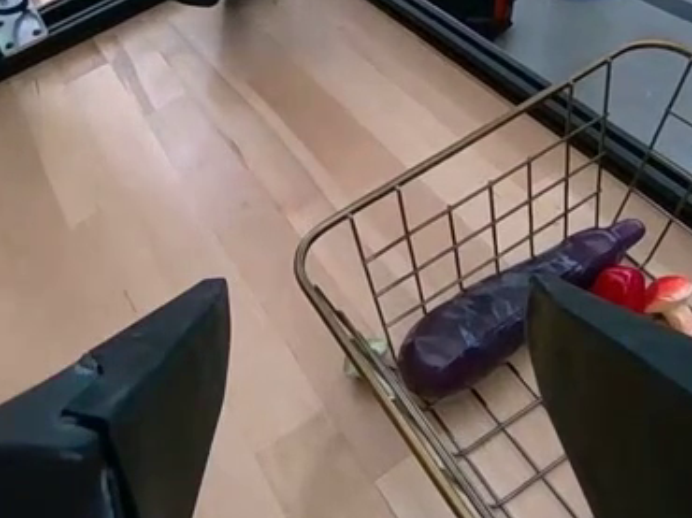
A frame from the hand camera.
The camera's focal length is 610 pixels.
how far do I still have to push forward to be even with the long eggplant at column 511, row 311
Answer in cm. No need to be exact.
About 19 cm, forward only.
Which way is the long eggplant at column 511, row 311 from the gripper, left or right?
Right, no doubt.
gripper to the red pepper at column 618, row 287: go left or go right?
Right for the red pepper at column 618, row 287.
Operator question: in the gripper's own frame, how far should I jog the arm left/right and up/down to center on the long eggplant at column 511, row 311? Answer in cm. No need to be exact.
Go 9 cm to the right and 11 cm down.
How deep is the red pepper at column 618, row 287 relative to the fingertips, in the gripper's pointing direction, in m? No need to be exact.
0.20 m along the approach axis.
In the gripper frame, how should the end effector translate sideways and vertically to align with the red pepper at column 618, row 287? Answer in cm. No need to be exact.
The alignment correction needed for the red pepper at column 618, row 287 in the gripper's frame is 15 cm to the right and 10 cm down.
